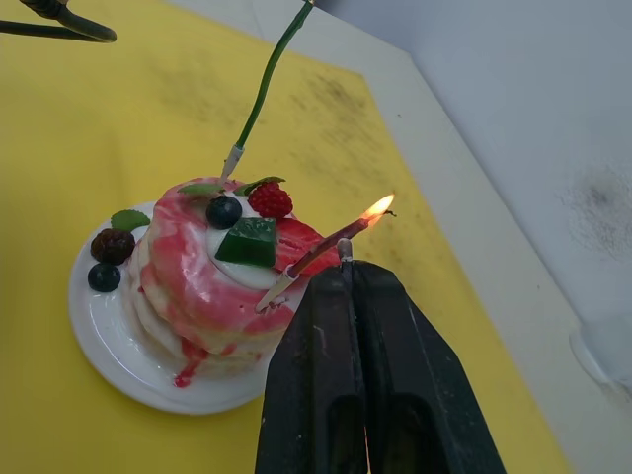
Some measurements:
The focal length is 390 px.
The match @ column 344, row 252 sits eleven centimetres from the camera.
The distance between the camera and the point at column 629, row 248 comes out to fifty-three centimetres.
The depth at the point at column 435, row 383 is six centimetres.
